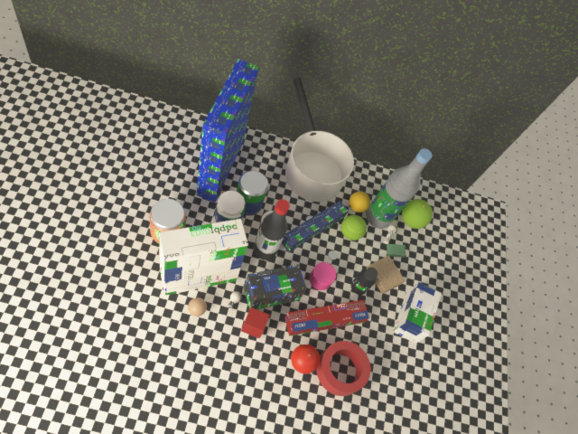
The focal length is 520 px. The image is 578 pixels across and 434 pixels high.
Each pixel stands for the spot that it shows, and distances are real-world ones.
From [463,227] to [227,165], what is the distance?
0.690 m

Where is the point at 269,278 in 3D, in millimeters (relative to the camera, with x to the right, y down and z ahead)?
(-45, 142, 1191)

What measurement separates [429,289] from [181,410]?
0.639 meters

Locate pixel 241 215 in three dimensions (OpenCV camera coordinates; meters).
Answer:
(-0.114, -0.003, 1.247)

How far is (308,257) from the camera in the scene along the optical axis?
4.361 feet

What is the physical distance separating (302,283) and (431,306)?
317 mm

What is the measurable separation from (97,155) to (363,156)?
0.909 m

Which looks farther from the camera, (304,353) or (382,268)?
(382,268)

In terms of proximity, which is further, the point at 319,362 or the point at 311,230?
the point at 311,230

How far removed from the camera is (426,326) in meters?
1.219

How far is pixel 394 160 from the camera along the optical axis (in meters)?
1.816

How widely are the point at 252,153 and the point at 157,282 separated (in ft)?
1.488

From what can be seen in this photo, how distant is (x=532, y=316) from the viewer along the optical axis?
6.941 feet

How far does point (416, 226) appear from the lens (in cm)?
139.4

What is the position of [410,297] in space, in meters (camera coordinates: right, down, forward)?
(0.298, 0.196, 1.277)

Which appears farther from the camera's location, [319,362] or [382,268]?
[382,268]

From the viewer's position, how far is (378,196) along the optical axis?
1.337m

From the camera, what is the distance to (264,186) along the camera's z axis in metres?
1.271

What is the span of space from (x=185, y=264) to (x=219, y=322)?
0.659 ft

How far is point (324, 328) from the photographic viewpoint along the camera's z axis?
1.234m

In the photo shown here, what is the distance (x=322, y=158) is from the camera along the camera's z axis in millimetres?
1481
